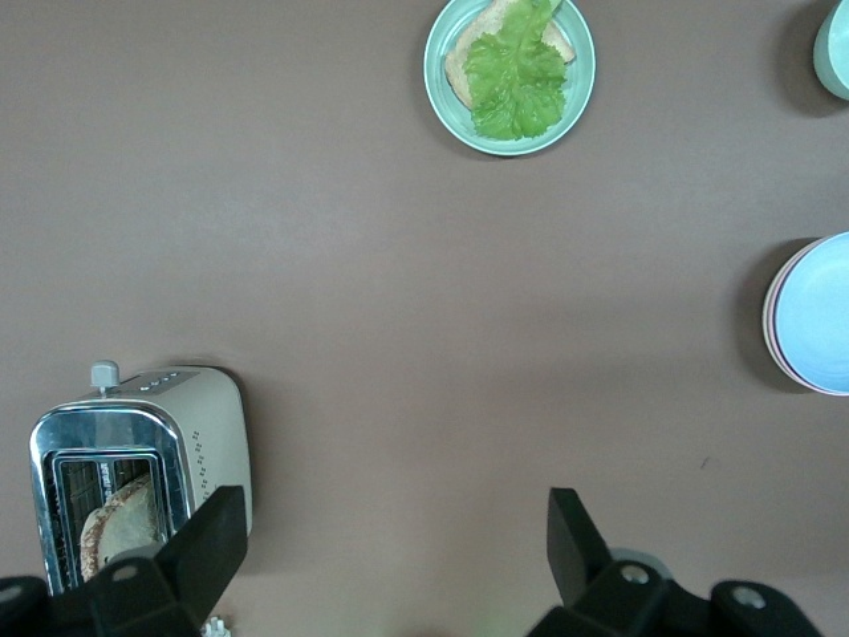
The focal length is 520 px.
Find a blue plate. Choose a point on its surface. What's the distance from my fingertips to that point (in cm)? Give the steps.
Where the fingertips would meet: at (396, 518), depth ≈ 16.4 cm
Blue plate: at (816, 315), depth ≈ 63.9 cm
Forward = object depth − fingertip depth = 63.9 − 16.4 = 47.5 cm
Right of the fingertips ≈ 49.7 cm
Down from the fingertips ≈ -7.4 cm
Total distance = √(forward² + right² + down²) = √(47.5² + 49.7² + (-7.4)²) = 69.1 cm
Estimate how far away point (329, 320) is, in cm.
65.8
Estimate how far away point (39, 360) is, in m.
0.664
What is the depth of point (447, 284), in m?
0.652
